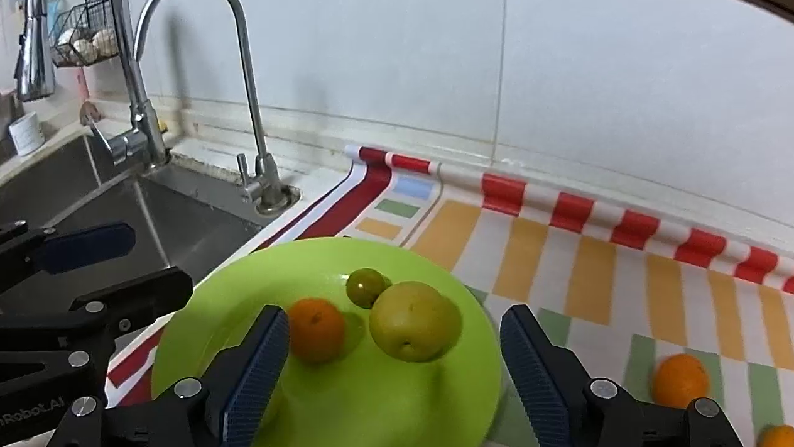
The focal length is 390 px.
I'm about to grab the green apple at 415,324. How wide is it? 2.1 inches
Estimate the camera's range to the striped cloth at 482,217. 14.5 inches
